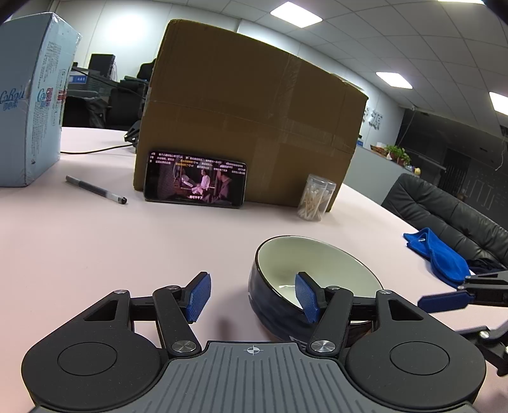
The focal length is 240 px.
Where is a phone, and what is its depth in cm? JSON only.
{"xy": [177, 178], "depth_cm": 34.2}
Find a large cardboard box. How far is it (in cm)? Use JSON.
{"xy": [228, 95], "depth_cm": 33.2}
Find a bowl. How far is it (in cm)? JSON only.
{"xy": [281, 257], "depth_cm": 21.1}
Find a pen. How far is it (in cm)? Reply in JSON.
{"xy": [82, 184], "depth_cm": 30.1}
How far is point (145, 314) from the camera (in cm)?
8.8
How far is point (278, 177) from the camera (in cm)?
43.6
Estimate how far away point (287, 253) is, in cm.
21.2
